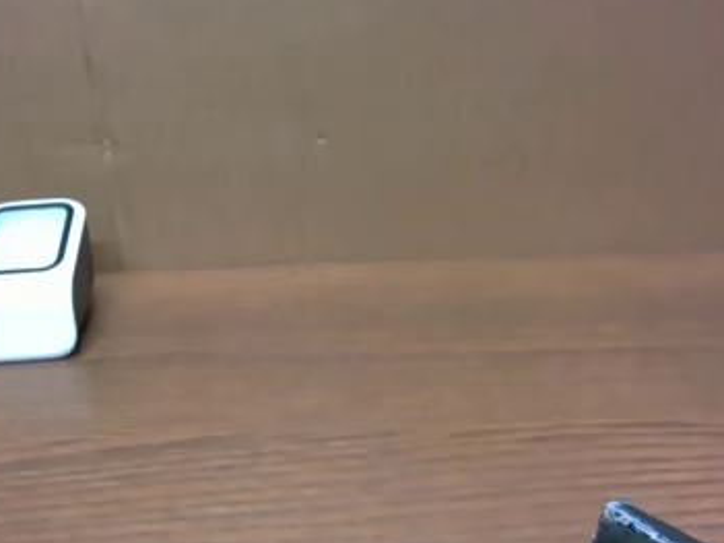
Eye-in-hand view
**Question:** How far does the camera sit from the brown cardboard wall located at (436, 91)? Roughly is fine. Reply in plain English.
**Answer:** The brown cardboard wall located at (436, 91) has a depth from the camera of 23 in.

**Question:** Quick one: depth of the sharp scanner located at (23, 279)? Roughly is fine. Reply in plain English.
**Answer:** Seen from the camera, the sharp scanner located at (23, 279) lies at a depth of 18 in.

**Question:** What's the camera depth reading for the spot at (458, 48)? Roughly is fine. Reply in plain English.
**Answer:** The depth of the spot at (458, 48) is 23 in.

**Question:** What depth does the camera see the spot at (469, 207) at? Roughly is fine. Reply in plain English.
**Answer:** The camera depth at the spot at (469, 207) is 25 in.

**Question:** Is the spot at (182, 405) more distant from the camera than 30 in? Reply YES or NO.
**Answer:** NO

